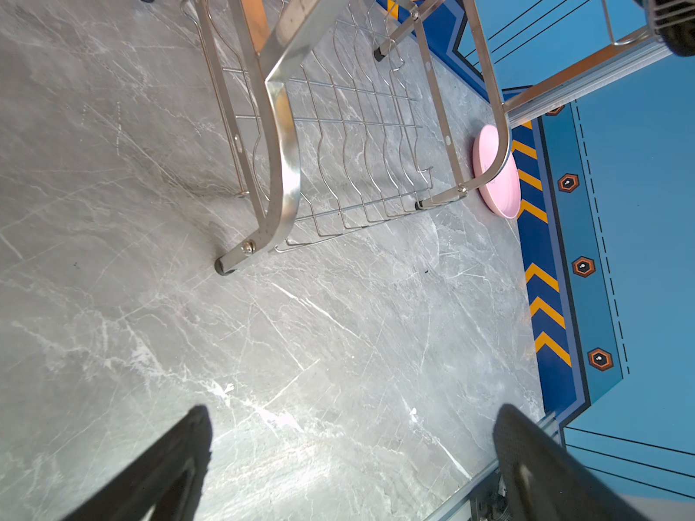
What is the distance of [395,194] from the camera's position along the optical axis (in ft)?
1.405

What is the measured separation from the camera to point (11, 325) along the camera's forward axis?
0.180 metres

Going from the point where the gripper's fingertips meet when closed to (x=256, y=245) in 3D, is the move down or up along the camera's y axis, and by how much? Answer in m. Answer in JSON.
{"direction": "up", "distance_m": 0.058}

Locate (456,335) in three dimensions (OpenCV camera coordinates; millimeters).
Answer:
(180, 116, 478)

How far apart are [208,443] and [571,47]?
89.2 centimetres

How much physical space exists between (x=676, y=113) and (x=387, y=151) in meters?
0.642

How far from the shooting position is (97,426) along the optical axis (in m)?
0.197

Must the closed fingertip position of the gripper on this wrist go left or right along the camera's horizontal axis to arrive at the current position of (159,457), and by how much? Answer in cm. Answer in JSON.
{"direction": "left", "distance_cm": 4.7}

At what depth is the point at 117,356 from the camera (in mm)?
208

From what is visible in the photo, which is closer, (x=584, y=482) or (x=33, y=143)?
(x=584, y=482)

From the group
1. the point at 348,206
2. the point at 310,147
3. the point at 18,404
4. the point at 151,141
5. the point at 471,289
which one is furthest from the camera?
the point at 471,289

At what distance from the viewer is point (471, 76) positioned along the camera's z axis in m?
0.682

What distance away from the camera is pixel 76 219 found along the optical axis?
0.204 meters

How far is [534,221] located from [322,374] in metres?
0.721

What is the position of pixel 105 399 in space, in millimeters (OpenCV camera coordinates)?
(-161, 87, 201)

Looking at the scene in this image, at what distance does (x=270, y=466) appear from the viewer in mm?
262

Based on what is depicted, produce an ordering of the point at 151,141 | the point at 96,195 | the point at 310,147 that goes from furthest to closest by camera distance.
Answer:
the point at 310,147
the point at 151,141
the point at 96,195

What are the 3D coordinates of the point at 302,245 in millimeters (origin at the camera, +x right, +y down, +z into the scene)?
(-48, -15, 315)

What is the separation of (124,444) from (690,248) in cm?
90.3

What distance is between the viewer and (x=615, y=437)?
2.033ft

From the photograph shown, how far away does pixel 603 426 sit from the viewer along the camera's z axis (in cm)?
63.4

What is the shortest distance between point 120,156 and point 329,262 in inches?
7.94

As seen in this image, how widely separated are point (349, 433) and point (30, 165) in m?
0.336

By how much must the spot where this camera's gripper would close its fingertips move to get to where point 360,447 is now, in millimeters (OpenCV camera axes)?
(13, 144, 232)

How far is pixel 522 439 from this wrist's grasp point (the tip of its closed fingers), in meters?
0.049

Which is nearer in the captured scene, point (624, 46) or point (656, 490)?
point (624, 46)

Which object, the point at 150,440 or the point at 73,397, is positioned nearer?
the point at 73,397
